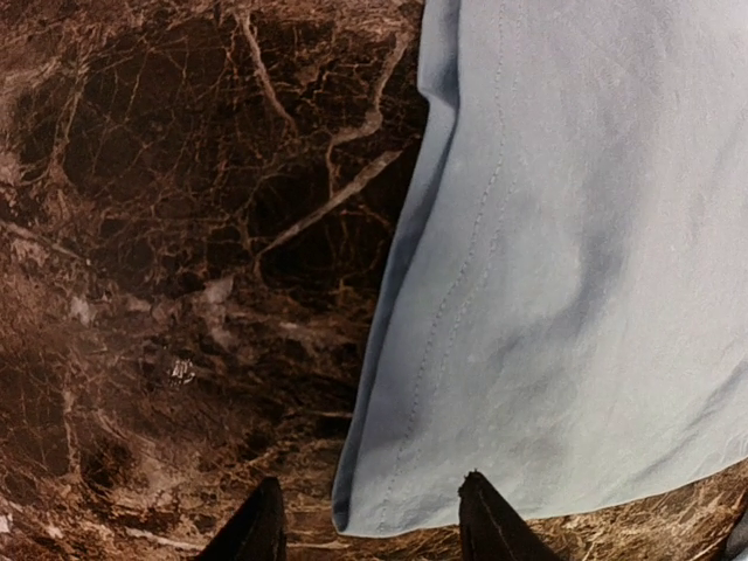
What's the fingertip-to-target distance if the target is the cloth at column 556, row 350? A rough figure will do.

~3 inches

